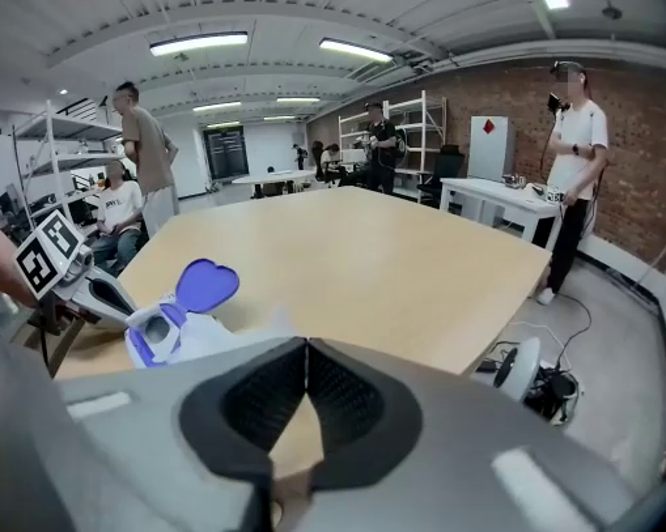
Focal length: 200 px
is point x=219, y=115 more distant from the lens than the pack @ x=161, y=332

Yes

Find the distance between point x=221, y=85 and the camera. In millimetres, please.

Maybe 2999 millimetres.

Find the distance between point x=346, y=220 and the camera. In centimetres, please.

Somewhere near 62.1 centimetres.

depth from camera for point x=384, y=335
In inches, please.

Roughly 9.6 inches from the viewpoint.

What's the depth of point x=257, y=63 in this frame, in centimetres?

The depth is 244.0 centimetres.

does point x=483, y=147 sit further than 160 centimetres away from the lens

Yes

